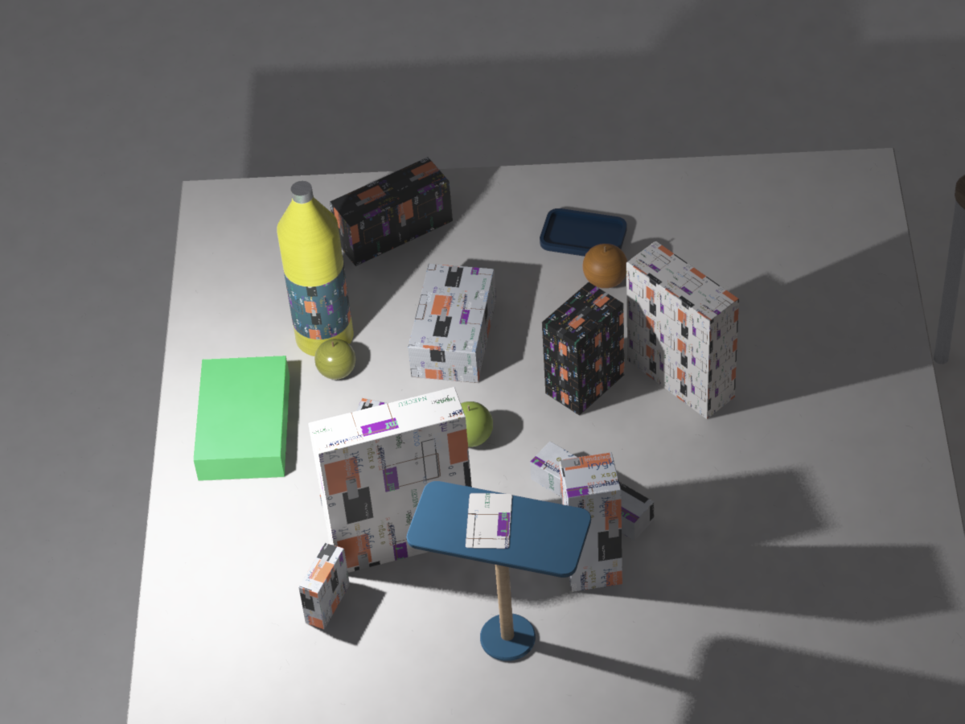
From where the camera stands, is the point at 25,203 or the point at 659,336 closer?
the point at 659,336

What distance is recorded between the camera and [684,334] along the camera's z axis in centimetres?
328.2

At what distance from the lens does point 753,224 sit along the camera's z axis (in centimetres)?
362.3

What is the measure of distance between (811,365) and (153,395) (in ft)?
5.11

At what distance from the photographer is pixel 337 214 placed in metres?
3.57

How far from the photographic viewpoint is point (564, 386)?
3366mm

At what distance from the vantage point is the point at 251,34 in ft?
17.04

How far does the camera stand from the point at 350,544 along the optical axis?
10.427 ft

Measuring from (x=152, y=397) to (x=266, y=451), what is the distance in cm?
124.3

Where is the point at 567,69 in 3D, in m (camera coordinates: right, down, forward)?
(0.184, -0.634, 5.064)

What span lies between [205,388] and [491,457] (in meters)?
0.43

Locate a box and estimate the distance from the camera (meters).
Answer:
[324,586], 3.117 meters

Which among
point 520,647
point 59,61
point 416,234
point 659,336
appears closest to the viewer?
point 520,647

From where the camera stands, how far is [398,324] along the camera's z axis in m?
3.52

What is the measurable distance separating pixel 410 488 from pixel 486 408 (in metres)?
0.26

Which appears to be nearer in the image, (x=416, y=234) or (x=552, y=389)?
(x=552, y=389)

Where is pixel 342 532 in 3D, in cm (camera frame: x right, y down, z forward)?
(-18.9, 23.0, 315.4)

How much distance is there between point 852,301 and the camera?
11.502ft

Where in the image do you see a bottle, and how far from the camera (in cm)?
(314,271), 334.9 cm
